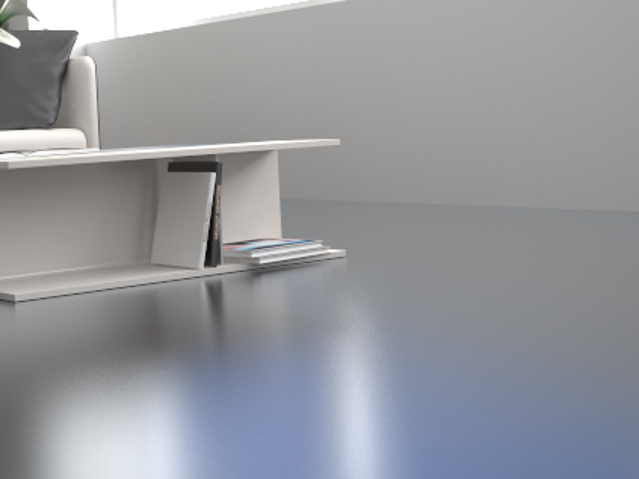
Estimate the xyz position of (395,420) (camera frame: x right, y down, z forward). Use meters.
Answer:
(0.09, 0.22, 1.69)

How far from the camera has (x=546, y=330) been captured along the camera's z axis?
7.54ft

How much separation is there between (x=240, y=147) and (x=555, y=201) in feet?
5.96

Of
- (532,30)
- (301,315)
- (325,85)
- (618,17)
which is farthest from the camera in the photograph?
(325,85)

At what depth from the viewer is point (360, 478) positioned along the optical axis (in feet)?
4.73

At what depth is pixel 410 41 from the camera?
5384mm

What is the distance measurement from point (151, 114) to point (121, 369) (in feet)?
16.9

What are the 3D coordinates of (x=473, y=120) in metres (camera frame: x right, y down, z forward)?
(0.59, -0.46, 5.14)

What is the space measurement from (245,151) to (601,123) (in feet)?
4.92

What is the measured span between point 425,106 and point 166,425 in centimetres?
376

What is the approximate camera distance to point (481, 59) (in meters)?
5.06

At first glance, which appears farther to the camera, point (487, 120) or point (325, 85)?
point (325, 85)

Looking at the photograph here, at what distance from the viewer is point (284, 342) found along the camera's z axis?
230 centimetres

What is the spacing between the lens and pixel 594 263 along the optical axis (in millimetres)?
3177

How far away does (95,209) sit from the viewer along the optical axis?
3.43m

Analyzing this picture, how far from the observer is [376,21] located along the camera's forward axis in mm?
5541

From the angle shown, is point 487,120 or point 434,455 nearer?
point 434,455

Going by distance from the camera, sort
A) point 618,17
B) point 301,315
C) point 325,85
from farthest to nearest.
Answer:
1. point 325,85
2. point 618,17
3. point 301,315

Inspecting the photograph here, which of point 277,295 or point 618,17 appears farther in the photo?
point 618,17

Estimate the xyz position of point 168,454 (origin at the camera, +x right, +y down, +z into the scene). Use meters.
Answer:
(-0.18, 0.25, 1.58)

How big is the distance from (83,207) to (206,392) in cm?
158

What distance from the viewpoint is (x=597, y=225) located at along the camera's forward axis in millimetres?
4104

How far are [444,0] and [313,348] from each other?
3.20 meters
